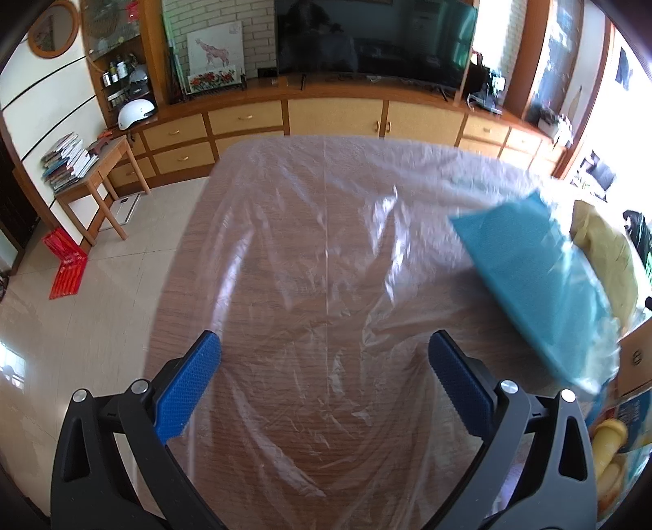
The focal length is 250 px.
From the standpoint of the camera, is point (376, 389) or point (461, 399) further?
point (376, 389)

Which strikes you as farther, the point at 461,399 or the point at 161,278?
the point at 161,278

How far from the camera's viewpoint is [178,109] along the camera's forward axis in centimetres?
111.8

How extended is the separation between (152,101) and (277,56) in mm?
908

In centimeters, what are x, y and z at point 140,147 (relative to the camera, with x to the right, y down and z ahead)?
(-118.9, -78.0, 116.8)

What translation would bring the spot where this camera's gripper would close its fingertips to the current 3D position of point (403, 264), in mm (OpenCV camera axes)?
(47, -36, 9)

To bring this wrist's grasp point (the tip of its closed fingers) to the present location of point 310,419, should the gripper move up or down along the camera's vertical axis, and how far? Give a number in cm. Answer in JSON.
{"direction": "down", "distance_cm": 3.1}

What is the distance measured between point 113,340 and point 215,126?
50.46 inches

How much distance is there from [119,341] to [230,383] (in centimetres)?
120.4

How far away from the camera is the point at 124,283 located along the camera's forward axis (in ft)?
3.29

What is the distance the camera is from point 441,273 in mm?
136

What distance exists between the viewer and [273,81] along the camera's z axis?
4.198 feet

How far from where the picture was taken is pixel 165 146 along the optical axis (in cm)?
121.7

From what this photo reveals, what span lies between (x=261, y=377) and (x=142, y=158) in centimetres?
181.3

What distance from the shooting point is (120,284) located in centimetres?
100.2

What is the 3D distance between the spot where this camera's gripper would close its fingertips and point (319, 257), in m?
0.04

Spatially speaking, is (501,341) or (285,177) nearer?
(501,341)

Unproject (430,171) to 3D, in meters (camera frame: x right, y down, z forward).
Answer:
(0.097, -0.085, 0.198)

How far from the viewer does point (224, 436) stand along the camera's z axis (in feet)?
0.28

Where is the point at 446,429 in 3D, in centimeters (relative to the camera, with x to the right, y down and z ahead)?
(5.7, 7.6, 8.7)

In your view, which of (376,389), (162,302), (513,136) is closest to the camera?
(376,389)

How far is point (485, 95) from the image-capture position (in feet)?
3.93

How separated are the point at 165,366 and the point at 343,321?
0.271 ft

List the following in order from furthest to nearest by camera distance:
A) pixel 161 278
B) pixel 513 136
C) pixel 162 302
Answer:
pixel 513 136 > pixel 161 278 > pixel 162 302

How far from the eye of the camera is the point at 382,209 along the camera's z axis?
16.5cm

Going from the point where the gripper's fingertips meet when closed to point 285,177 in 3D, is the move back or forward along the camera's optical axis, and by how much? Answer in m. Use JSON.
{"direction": "forward", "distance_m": 0.053}

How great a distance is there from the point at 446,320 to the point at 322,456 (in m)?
0.09
